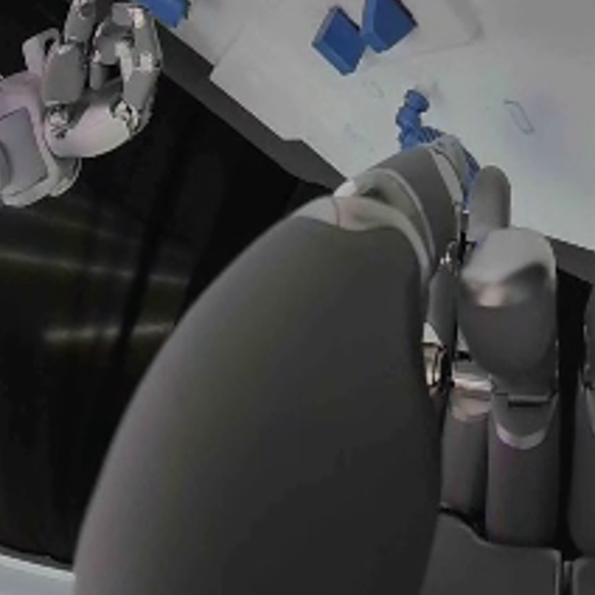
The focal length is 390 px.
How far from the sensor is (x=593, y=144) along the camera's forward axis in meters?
0.131

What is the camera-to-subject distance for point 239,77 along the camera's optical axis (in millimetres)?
335

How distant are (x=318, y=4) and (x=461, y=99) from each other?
84mm

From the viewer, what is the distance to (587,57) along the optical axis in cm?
9.9

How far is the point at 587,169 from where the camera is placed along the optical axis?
0.486ft

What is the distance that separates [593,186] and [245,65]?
0.273 meters

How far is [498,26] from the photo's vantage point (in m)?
0.118

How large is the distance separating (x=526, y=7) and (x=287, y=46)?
168 mm

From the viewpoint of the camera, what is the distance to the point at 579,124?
12.9 cm

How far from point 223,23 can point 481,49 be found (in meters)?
0.211

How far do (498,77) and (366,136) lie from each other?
17.1cm

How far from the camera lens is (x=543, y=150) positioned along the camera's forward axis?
16.3cm

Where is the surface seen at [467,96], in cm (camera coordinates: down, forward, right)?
(-8.3, 17.0, 8.5)

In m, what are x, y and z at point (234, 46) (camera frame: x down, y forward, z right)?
(-0.162, 0.281, -0.055)

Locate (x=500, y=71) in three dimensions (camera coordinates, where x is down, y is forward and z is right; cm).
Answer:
(-8.0, 13.8, 8.7)

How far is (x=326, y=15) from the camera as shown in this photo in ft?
0.558

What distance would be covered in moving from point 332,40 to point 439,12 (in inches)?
2.17

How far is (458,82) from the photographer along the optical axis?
0.164 m
